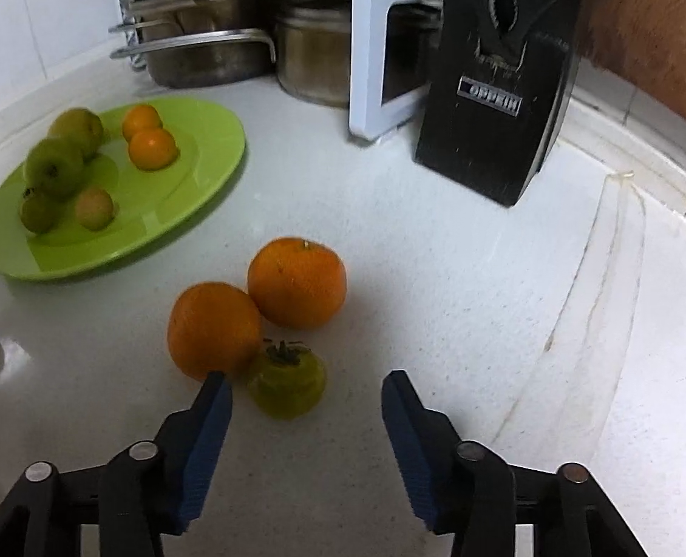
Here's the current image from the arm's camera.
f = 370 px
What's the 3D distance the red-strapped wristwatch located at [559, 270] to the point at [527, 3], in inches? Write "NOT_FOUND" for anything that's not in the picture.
NOT_FOUND
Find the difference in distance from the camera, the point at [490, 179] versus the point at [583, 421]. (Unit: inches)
3.5 inches
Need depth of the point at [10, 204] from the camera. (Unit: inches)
7.9 inches
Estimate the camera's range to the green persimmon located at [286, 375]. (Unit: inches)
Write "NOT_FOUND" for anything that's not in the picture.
5.0 inches
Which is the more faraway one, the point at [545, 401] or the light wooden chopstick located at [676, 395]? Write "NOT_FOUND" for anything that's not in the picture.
NOT_FOUND
